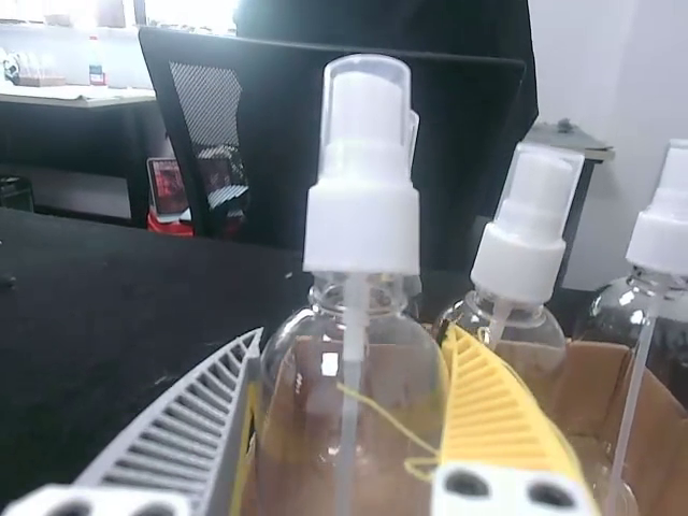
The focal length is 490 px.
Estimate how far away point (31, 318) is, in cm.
31.8
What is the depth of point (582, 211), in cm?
161.2
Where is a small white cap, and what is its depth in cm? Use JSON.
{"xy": [521, 247], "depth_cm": 13.3}
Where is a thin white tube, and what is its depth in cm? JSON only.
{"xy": [653, 311], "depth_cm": 15.7}
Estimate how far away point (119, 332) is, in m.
0.311
